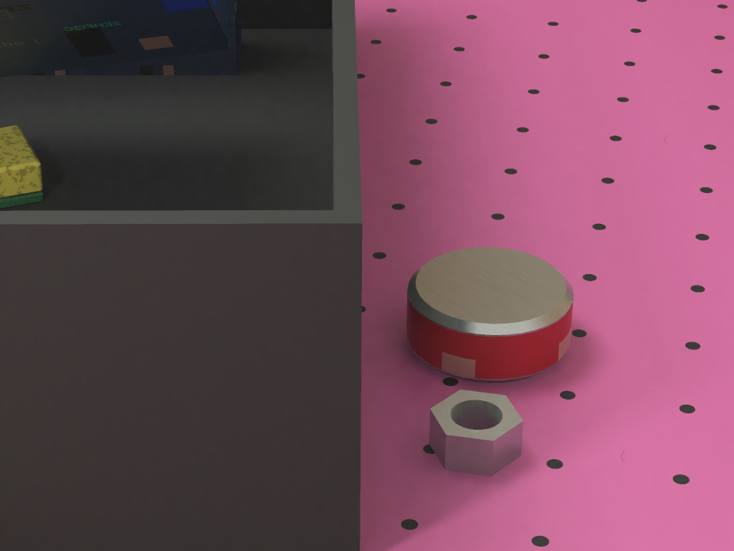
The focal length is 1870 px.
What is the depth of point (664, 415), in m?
0.916
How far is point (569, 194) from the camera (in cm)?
111.4
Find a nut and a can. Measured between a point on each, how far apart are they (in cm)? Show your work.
Nut: at (475, 432), depth ~ 86.6 cm
Can: at (489, 314), depth ~ 92.9 cm
Gap in the image plane ~ 5.5 cm
Depth gap = 92.9 - 86.6 = 6.3 cm
Straight-line distance = sqrt(gap in the image plane**2 + depth gap**2) = sqrt(5.5**2 + 6.3**2) = 8.4 cm
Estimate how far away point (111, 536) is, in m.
0.804
